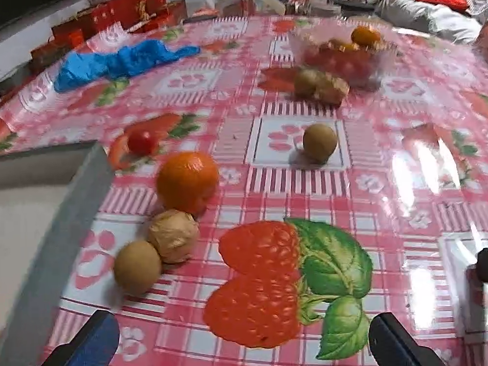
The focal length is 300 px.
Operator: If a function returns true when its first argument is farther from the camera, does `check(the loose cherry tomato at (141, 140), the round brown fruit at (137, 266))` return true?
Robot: yes
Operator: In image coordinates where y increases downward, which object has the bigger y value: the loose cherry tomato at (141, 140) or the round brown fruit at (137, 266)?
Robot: the round brown fruit
